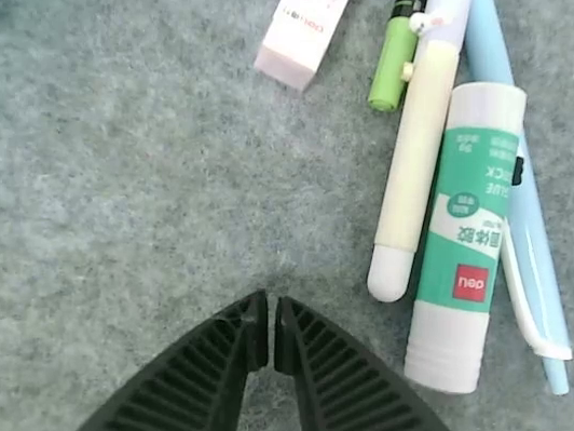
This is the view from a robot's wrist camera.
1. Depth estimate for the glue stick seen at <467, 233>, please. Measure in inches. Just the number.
4.9
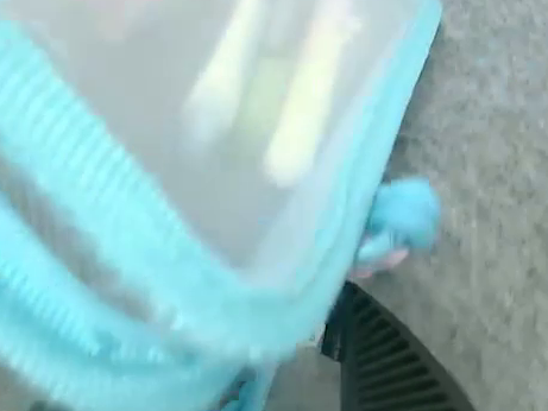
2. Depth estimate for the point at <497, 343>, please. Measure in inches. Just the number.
7.5
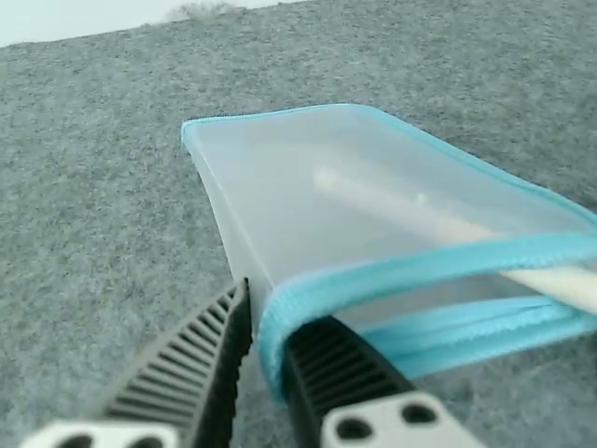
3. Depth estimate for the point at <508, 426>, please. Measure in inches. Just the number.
6.8
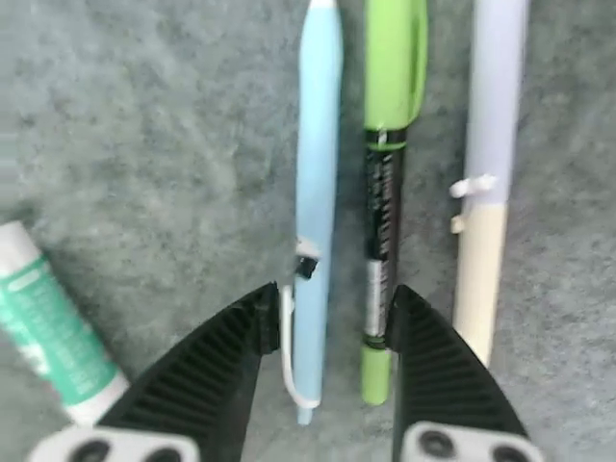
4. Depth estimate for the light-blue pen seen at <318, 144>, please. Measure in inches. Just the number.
4.8
